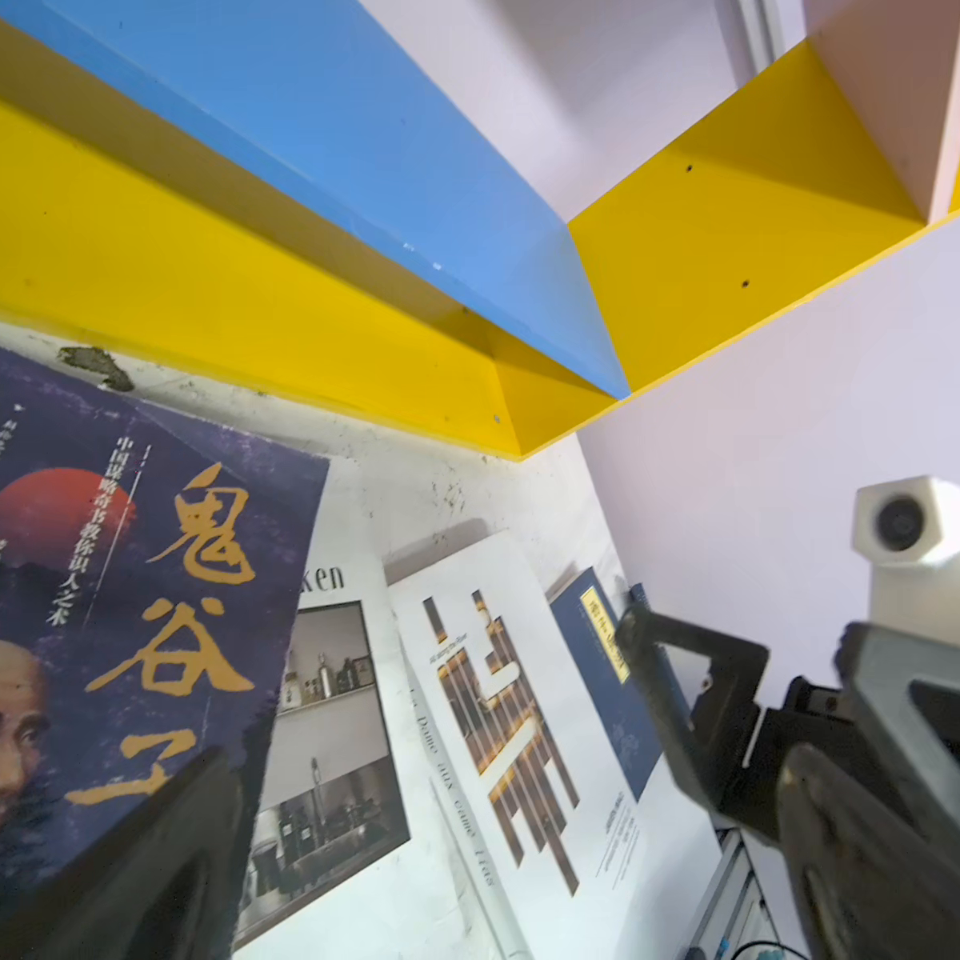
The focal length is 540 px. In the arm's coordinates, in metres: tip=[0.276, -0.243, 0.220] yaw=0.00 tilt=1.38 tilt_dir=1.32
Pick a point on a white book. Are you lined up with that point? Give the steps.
White book: pixel (521, 734)
Where the gripper would land if it went straight down: (56, 913)
Offset right in the image ≈ 0.256 m
Offset up in the image ≈ 0.131 m
Image right, in the arm's axes = (cos(yaw), sin(yaw)) = (cos(0.00), sin(0.00)) = (1.000, 0.000)
Image up, in the arm's axes = (-sin(yaw), cos(yaw)) = (0.000, 1.000)
Move = offset right × image right + offset up × image up = 0.256 × (1.000, 0.000) + 0.131 × (0.000, 1.000) = (0.256, 0.131) m
Target = tip + move = (0.276, -0.243) + (0.256, 0.131) = (0.532, -0.112) m
Length of the move = √(0.256² + 0.131²) = 0.288 m
Lined up (within 0.02 m)? 0.288 ≥ 0.02, so no
